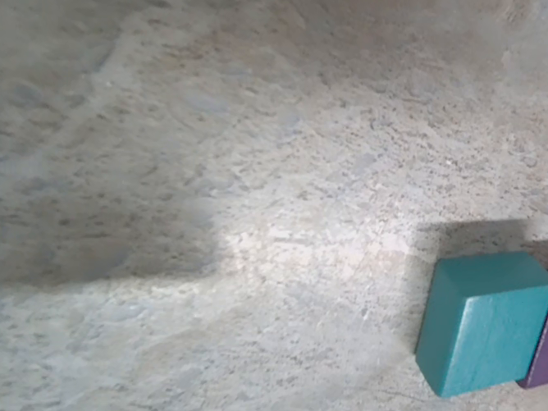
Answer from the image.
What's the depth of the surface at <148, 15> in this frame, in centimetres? The camera is 9.5 centimetres from the surface at <148, 15>.
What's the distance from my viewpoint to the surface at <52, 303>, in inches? Estimated at 4.6 inches.
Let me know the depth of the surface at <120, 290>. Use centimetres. Its depth is about 11.8 centimetres.
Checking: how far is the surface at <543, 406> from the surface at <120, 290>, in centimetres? Best guess: 14.1 centimetres.
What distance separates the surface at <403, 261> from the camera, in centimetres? 13.1 centimetres.
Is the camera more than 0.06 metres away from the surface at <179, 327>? yes
